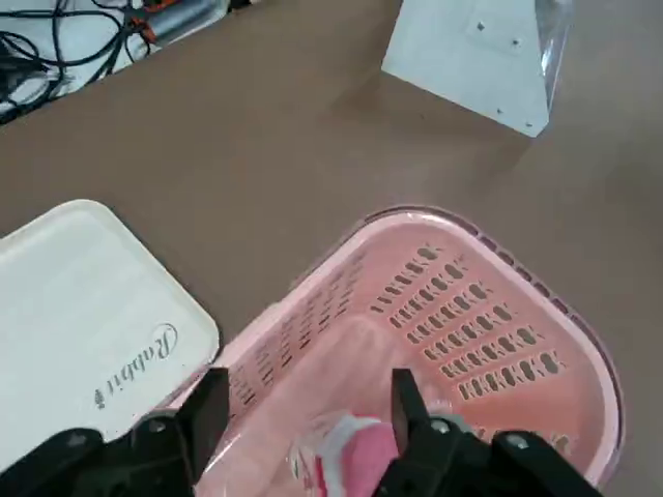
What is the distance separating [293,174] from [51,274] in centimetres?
26.3

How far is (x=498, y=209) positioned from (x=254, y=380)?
0.363 meters

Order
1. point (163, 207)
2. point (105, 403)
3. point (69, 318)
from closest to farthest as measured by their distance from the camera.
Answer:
point (105, 403), point (69, 318), point (163, 207)

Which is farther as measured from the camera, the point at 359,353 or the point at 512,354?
the point at 359,353

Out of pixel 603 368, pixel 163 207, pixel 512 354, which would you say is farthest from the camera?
pixel 163 207

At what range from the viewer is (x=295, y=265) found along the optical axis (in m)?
0.422

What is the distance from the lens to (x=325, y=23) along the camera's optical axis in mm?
585

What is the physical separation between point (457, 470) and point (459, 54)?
525mm

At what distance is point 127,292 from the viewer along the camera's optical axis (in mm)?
379

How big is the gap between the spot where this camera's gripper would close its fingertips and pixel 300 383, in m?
0.229

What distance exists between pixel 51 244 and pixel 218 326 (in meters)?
0.180

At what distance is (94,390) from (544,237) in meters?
0.505

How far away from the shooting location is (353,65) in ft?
1.832

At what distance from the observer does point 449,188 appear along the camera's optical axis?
0.497 metres

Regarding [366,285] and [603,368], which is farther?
[366,285]

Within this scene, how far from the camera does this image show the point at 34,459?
0.093m

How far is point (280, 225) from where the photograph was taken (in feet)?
1.440

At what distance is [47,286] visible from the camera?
14.51 inches

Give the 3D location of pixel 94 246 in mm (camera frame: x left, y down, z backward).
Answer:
(234, -7, -391)

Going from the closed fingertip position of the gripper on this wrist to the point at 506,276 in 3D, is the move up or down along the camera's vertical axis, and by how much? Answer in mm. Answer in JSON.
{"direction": "up", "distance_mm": 36}

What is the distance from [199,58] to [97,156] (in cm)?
18.9

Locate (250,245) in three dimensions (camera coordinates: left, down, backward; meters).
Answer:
(0.087, -0.009, -0.423)

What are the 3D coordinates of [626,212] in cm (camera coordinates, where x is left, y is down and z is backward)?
(-38.8, -5.5, -52.8)

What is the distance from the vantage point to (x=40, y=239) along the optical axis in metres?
0.384

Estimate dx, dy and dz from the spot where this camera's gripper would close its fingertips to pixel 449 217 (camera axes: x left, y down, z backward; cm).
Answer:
(-8.5, -7.5, -11.0)

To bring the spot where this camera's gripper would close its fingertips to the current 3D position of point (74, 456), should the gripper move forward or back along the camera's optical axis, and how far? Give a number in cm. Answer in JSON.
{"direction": "back", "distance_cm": 6.2}

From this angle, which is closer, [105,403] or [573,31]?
[105,403]
